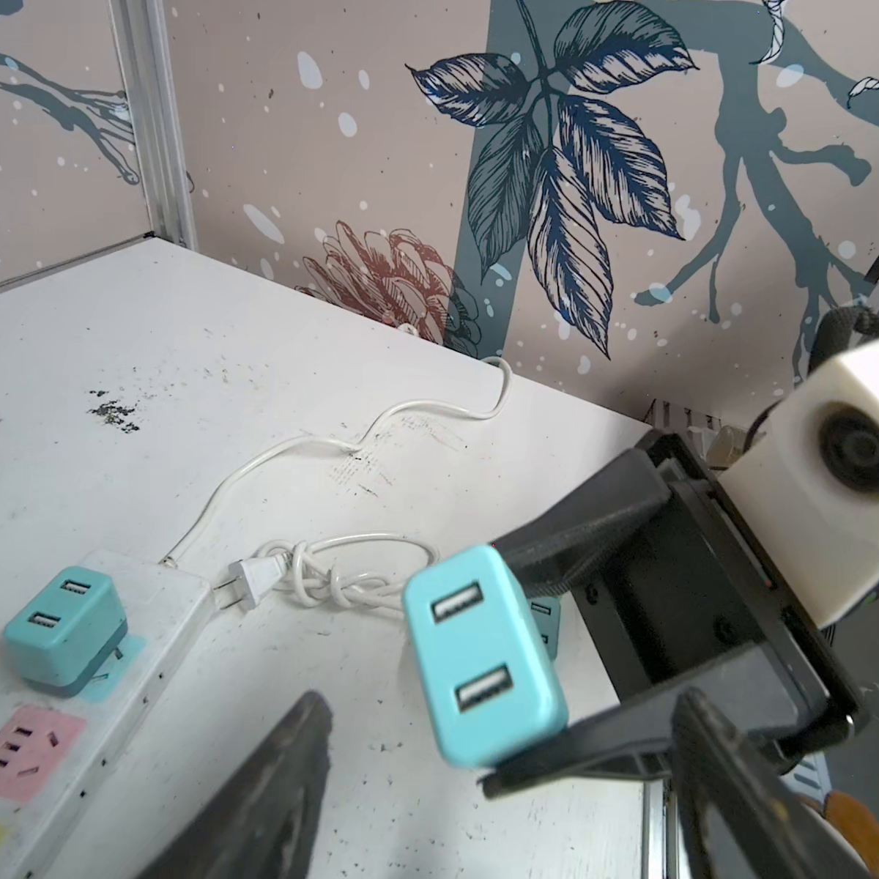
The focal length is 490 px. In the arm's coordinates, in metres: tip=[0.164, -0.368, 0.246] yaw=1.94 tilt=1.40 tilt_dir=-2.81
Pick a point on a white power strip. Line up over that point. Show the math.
White power strip: pixel (163, 609)
Going straight down, the gripper lands at: (486, 733)
Gap right in the image ≈ -0.159 m
Gap up in the image ≈ 0.131 m
Image right, in the arm's axes = (cos(yaw), sin(yaw)) = (cos(1.94), sin(1.94)) = (-0.361, 0.933)
Image up, in the arm's axes = (-sin(yaw), cos(yaw)) = (-0.933, -0.361)
Move = gap right * image right + gap up * image up = -0.159 * (-0.361, 0.933) + 0.131 * (-0.933, -0.361) = (-0.065, -0.196) m
New position = tip + move = (0.164, -0.368) + (-0.065, -0.196) = (0.099, -0.564) m
Distance to move = sqrt((-0.065)^2 + (-0.196)^2) = 0.206 m
Lined up already (within 0.02 m)? 0.206 >= 0.02, so no
